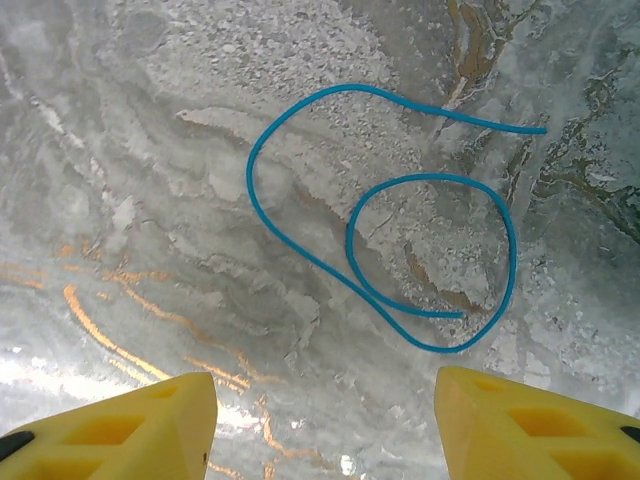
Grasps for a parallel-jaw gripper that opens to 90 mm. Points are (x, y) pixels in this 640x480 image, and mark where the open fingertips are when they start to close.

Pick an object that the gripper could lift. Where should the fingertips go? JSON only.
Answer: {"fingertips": [[400, 138], [412, 222]]}

